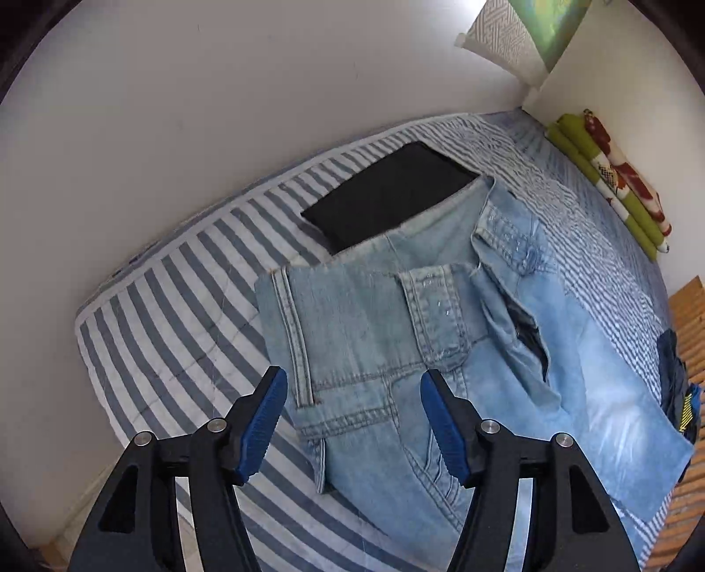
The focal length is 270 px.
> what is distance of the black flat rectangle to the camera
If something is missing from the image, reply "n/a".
Approx. 27.3 centimeters.
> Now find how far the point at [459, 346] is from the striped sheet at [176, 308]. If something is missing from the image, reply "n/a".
Approx. 23.7 centimeters.
